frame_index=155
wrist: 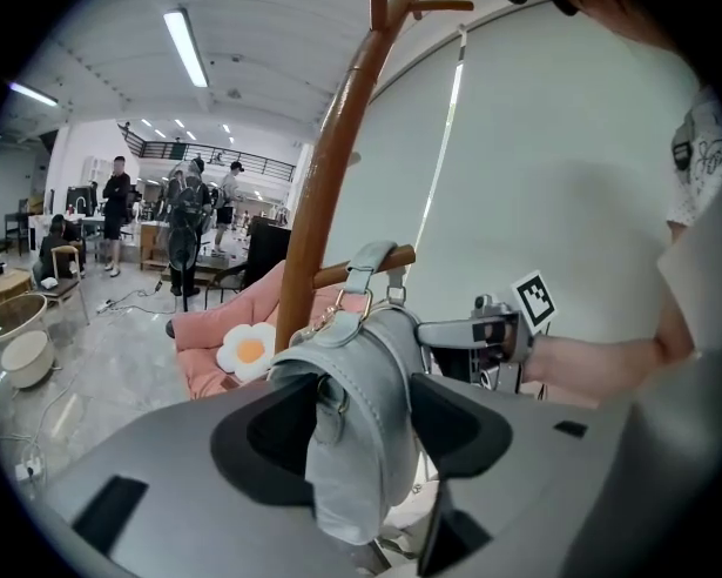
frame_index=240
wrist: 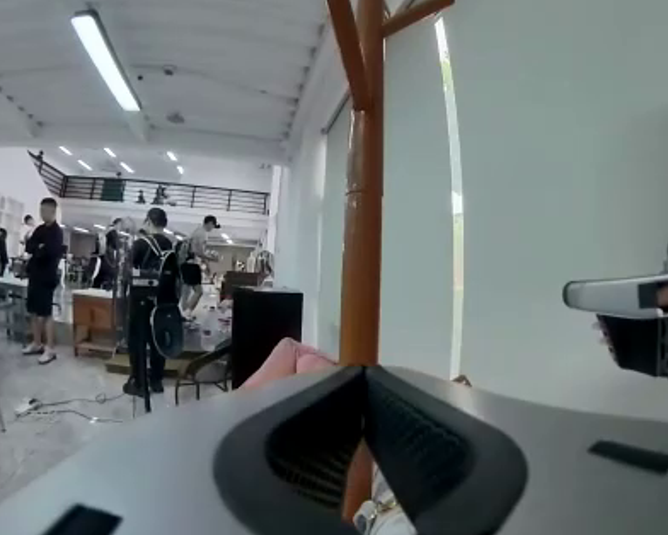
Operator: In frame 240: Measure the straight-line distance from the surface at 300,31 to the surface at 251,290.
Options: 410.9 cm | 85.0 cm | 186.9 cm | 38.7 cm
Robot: 186.9 cm
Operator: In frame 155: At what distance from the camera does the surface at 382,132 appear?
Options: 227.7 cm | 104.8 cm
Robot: 104.8 cm
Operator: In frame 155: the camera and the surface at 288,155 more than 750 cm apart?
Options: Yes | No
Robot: No
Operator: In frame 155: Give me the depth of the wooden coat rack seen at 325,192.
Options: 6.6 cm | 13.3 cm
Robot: 13.3 cm
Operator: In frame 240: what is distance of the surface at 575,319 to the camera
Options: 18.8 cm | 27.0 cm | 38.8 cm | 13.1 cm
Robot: 38.8 cm
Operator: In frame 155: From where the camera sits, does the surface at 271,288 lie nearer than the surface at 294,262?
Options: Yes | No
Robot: No
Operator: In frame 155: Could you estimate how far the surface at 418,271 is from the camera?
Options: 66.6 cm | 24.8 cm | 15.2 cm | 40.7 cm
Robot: 66.6 cm
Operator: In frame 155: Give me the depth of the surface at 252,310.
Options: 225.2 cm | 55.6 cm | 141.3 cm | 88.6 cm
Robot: 88.6 cm
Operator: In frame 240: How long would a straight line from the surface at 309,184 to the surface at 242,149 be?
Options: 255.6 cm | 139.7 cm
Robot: 139.7 cm
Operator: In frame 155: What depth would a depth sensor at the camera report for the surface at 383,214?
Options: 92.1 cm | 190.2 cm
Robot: 92.1 cm
